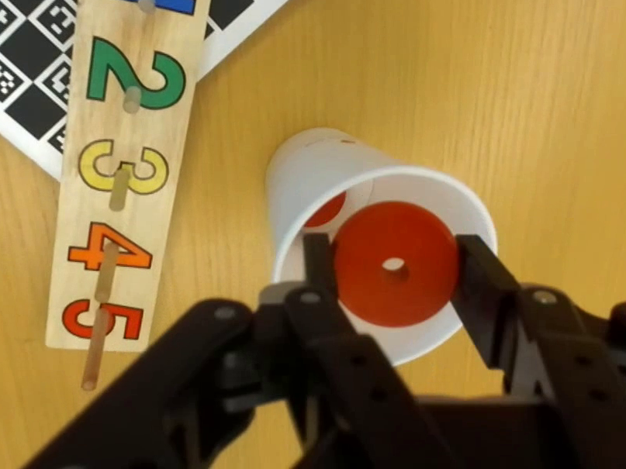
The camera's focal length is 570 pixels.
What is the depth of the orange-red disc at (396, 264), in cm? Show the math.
Real size ~ 3.7 cm
Opposite edges: (394, 201), (398, 327)
Apparent size = sqrt((398 - 394)**2 + (327 - 201)**2) = 126 px
Depth = focal length * real size / apparent size = 570 * 3.7 / 126 = 16.7 cm
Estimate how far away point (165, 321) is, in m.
0.328
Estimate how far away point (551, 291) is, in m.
0.128
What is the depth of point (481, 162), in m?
0.335
